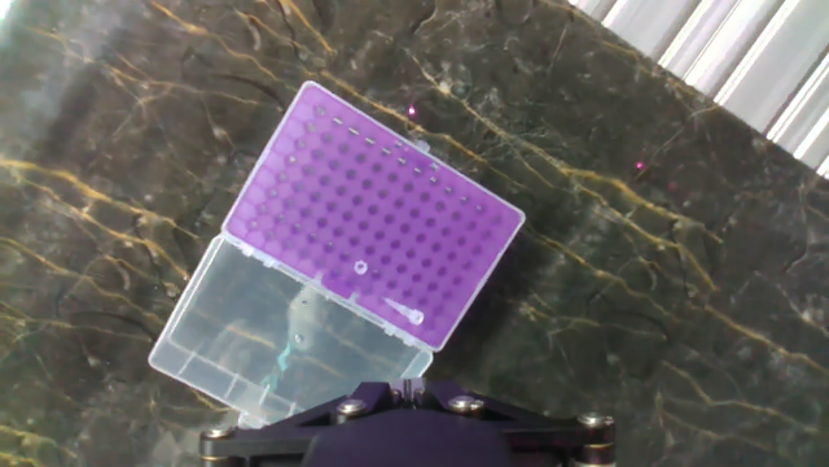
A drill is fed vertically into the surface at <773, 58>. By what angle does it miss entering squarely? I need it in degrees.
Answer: Approx. 0 deg
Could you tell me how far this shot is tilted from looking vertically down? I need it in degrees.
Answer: Approx. 12 deg
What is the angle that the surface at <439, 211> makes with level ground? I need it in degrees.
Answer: Approx. 1 deg
